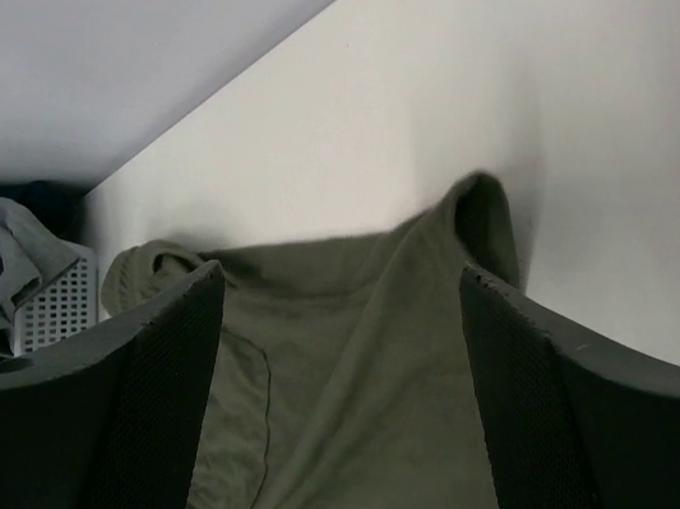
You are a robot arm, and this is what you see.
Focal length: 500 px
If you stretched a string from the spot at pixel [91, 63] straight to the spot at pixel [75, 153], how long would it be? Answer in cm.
20.6
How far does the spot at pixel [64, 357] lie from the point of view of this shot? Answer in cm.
7.2
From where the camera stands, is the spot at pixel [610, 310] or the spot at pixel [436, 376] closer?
spot at pixel [610, 310]
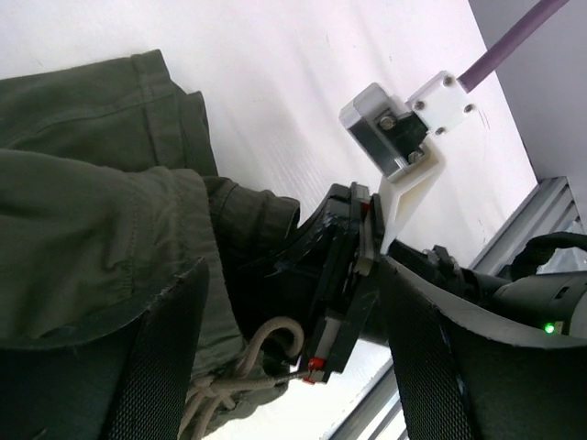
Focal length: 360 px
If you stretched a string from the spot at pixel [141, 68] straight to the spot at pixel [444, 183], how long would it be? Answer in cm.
33.5
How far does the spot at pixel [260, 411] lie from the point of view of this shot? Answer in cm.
28.3
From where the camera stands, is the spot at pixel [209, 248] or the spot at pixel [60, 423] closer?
spot at pixel [60, 423]
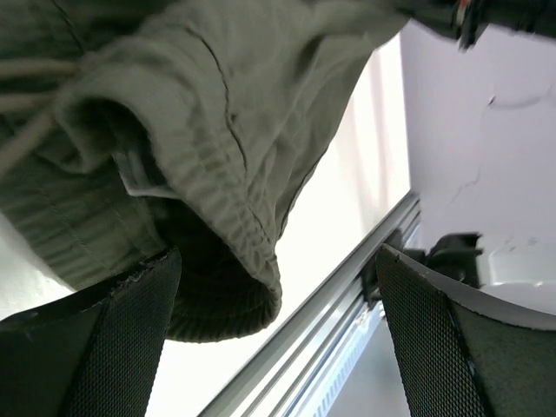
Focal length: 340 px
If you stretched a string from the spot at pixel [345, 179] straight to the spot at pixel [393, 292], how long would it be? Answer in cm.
34.0
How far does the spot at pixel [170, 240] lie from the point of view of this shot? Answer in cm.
20.3
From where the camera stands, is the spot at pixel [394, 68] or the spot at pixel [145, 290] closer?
spot at pixel [145, 290]
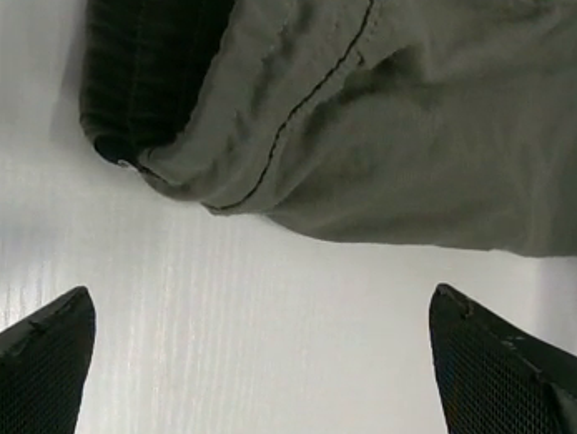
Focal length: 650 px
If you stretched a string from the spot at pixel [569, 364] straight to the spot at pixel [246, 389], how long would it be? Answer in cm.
16.4
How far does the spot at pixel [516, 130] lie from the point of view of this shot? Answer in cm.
38.4
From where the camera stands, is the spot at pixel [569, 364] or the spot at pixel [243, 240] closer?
spot at pixel [569, 364]
